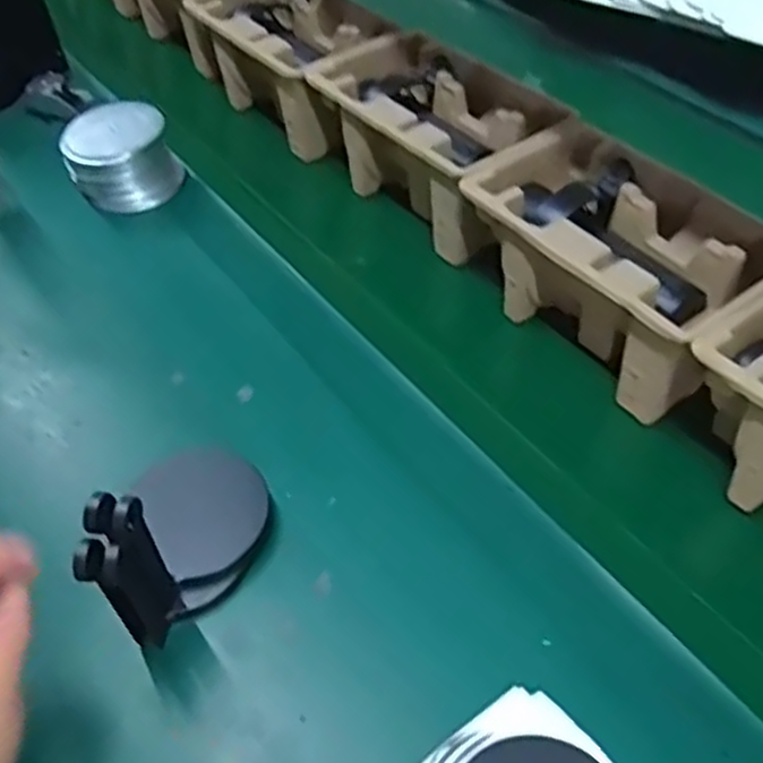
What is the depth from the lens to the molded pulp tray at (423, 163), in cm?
74.8
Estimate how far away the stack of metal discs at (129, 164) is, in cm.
78.4
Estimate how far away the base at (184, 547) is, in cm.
45.1
